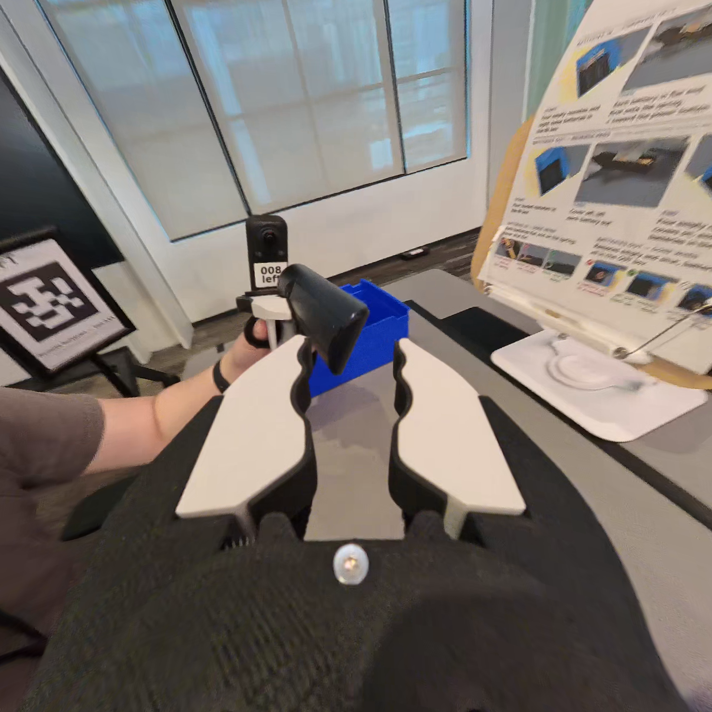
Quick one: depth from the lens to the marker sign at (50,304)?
The marker sign at (50,304) sits about 75 cm away.

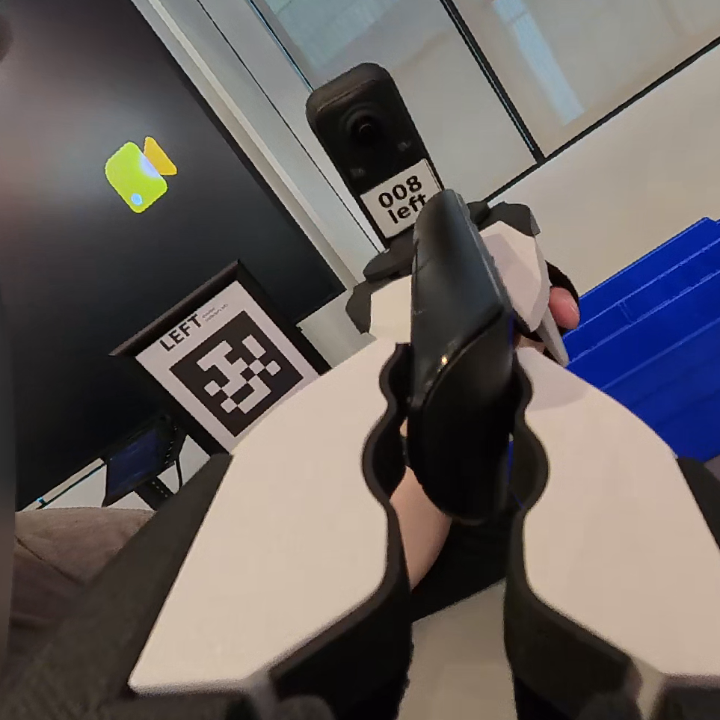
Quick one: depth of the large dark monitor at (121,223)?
The large dark monitor at (121,223) sits about 168 cm away.

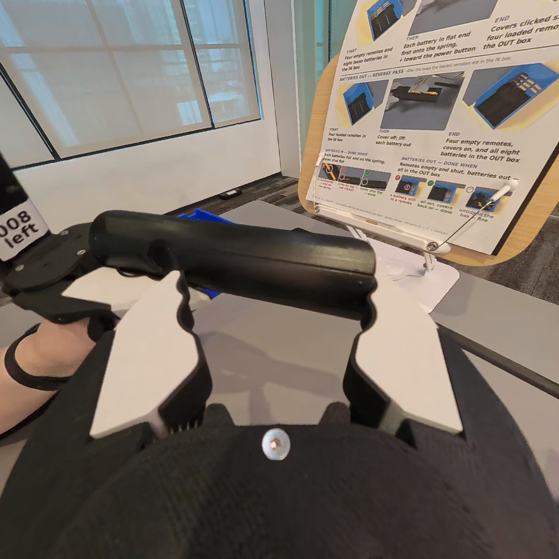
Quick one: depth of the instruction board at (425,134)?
The instruction board at (425,134) sits about 29 cm away.

